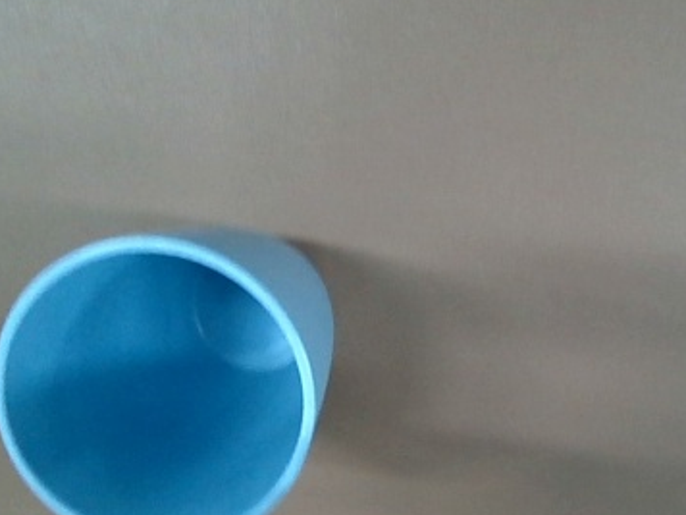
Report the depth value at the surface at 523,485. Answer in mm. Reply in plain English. The depth of the surface at 523,485 is 283 millimetres.
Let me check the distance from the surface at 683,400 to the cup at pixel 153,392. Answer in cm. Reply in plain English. The cup at pixel 153,392 lies at a distance from the surface at 683,400 of about 19.2 centimetres.
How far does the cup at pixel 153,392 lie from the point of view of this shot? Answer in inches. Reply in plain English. In this image, the depth of the cup at pixel 153,392 is roughly 9.8 inches.
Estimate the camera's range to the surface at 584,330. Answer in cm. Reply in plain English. The depth of the surface at 584,330 is 27.1 centimetres.
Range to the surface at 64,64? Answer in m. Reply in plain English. Along the camera's viewing axis, the surface at 64,64 is 0.279 metres out.
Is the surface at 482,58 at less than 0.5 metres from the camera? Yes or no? yes
